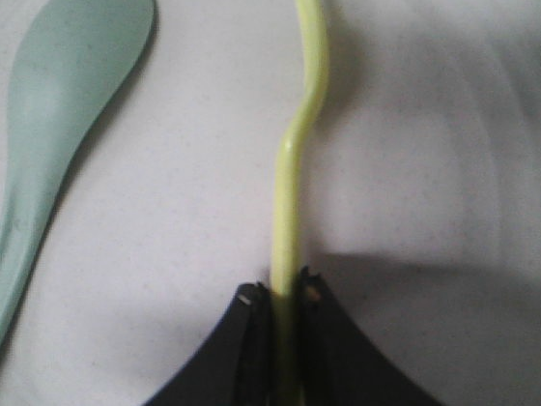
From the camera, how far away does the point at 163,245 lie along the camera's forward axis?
14.4 cm

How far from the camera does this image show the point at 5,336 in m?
0.153

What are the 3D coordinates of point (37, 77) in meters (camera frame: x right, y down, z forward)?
(-0.067, -0.036, 0.138)

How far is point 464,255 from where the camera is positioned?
12.6 cm

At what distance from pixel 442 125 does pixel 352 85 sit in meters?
0.027

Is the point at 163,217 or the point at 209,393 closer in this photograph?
the point at 209,393

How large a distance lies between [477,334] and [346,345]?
2.17 inches

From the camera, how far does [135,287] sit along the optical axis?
0.145 metres

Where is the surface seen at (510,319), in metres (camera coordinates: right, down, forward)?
(0.059, 0.029, 0.119)

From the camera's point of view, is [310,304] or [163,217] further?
[163,217]

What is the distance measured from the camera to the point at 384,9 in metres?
0.132

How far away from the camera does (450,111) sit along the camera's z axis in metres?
0.129

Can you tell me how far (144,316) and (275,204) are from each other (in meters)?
0.054

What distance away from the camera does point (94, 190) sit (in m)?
0.147

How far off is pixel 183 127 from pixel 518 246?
97 millimetres

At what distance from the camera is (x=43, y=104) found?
0.138m

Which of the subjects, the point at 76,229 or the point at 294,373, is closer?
the point at 294,373

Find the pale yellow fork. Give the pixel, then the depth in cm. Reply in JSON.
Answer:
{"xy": [293, 199], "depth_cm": 12.8}
